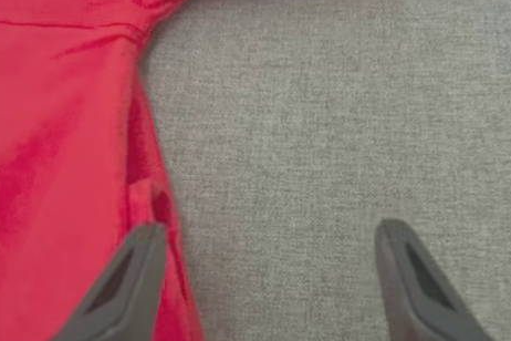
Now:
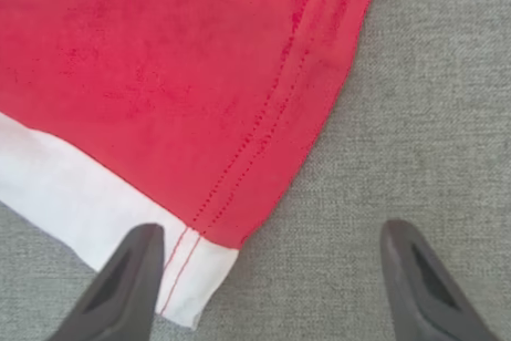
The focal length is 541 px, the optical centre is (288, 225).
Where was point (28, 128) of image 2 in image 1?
out of view
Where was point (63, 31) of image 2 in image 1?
out of view
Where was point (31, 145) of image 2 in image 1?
out of view
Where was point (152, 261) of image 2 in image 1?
on the gripper
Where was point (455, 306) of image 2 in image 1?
on the gripper
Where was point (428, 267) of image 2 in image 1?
on the gripper
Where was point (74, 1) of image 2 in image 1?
out of view
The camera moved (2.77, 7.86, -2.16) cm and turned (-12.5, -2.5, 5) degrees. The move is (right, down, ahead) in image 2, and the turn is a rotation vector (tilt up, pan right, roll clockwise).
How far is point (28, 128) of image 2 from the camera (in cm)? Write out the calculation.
Match in image 1: out of view, so can't triangulate
Depth ≈ 18.3 cm
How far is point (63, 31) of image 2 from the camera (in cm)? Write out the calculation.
Match in image 1: out of view, so can't triangulate
Depth ≈ 17.9 cm
